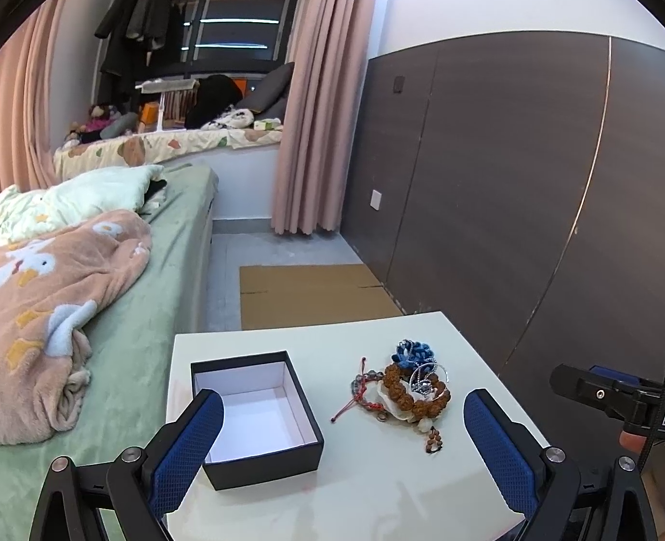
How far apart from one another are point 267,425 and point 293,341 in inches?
5.43

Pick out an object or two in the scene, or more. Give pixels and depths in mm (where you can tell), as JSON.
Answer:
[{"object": "peach blanket", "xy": [27, 317]}, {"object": "green sheet", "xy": [147, 279], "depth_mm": 487}, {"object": "small white table", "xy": [378, 506], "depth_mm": 205}, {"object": "dark panelled wall", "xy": [508, 187], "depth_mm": 713}, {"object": "open black box", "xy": [255, 416], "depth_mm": 278}]

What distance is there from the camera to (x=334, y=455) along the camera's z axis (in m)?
0.253

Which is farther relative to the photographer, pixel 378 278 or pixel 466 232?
pixel 378 278

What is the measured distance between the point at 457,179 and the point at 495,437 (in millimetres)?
989

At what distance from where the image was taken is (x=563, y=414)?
503 millimetres

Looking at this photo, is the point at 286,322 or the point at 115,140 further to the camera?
the point at 115,140

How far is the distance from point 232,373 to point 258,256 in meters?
1.304

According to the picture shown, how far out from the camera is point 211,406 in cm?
9.2

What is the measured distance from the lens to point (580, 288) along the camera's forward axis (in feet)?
1.660

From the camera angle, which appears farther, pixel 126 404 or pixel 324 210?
pixel 324 210

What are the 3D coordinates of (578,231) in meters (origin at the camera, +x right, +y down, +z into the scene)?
(0.563, -0.112, 0.510)

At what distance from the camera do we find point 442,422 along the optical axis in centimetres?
30.0

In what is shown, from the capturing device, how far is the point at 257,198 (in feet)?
5.664

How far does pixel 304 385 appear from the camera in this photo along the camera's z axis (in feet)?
1.085

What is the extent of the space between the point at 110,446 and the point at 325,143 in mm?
1615

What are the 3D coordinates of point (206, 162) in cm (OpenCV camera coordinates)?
(-71.7, -63.1, 151.5)

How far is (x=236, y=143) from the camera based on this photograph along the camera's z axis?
1.512m
